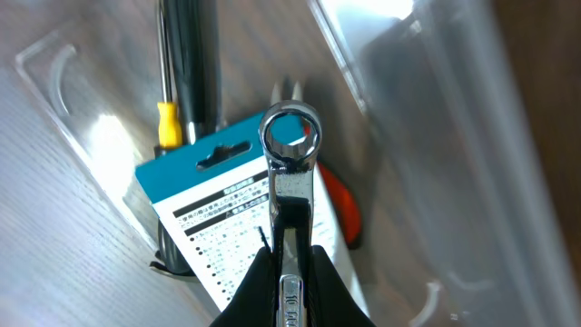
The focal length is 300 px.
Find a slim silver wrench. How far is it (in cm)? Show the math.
Location: (291, 158)
Edge pixels: (287, 100), (306, 306)
Span in the image = √((306 - 287)² + (306 - 100)²) = 207 px
True span ≈ 5.7 cm
Distance = focal length · true span / span in the image = 300 · 5.7 / 207 = 8.3 cm
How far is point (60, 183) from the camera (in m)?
0.176
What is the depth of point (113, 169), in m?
0.176
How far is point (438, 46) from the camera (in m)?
0.171
